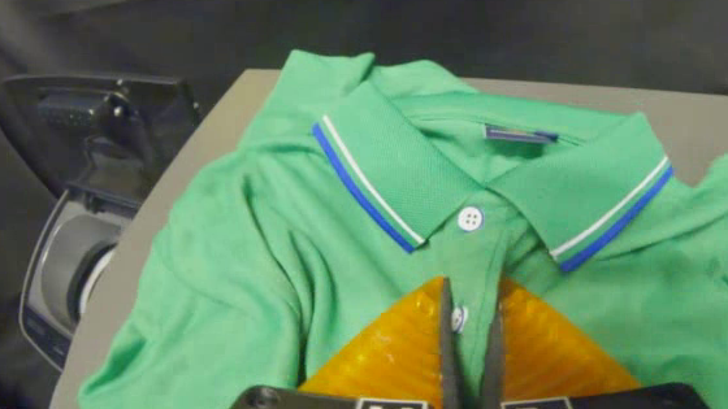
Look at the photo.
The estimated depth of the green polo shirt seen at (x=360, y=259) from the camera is 154 millimetres.
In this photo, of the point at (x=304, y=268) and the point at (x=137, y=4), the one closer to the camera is the point at (x=304, y=268).
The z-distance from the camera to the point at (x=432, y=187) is 160 millimetres.
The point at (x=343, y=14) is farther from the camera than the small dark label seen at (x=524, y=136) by 378 millimetres.
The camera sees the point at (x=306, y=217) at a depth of 169 millimetres.
